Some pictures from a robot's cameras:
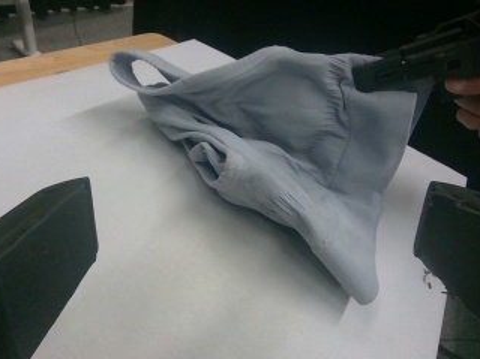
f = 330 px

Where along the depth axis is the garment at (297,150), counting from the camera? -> 32.7 cm.
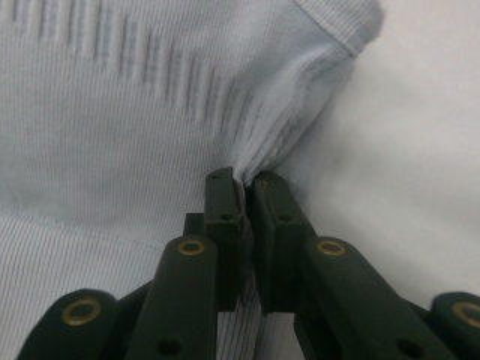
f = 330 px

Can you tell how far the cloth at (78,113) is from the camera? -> 11.7 cm.
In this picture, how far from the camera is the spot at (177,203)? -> 12.9 cm.
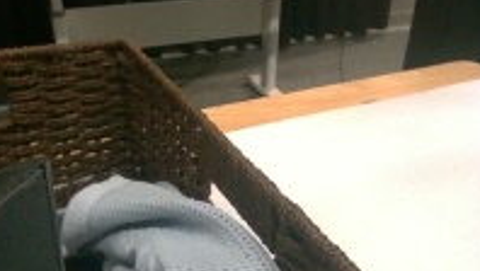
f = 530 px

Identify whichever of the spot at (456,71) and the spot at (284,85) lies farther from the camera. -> The spot at (284,85).
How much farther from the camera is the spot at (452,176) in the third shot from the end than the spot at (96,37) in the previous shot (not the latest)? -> 35.3 cm.
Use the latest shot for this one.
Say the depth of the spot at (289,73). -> 233.9 cm.
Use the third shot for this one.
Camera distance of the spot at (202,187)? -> 30.2 cm.
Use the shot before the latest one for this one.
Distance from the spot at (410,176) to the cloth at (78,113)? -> 13.8 cm.
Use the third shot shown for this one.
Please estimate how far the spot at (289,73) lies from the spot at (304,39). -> 39.2 cm.
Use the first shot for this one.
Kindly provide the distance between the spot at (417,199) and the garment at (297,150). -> 17.8 cm.
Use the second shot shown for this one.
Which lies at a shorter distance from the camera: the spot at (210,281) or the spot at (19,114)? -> The spot at (210,281).
